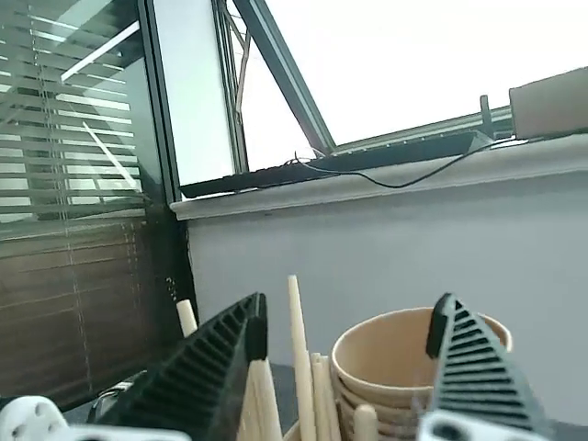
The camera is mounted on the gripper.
How much distance separates the camera from the spot at pixel (307,254)?
A. 0.445 m
B. 0.891 m
C. 0.630 m
D. 1.259 m
C

Find the distance between the spot at pixel (309,114) and the spot at pixel (77,327).
A. 0.541 m
B. 0.067 m
C. 0.270 m
D. 0.135 m
A

depth from camera for the spot at pixel (309,114)
A. 0.446 m
B. 0.789 m
B

What's the distance to the spot at pixel (84,24) from the camera position?
A. 0.759 m
B. 0.383 m
A

Find the distance between the spot at pixel (238,52) and the camera.
A. 0.338 m
B. 0.900 m
C. 0.208 m
D. 0.552 m
B

What's the range from the camera to the spot at pixel (77,327)?
A. 0.664 m
B. 0.934 m
A

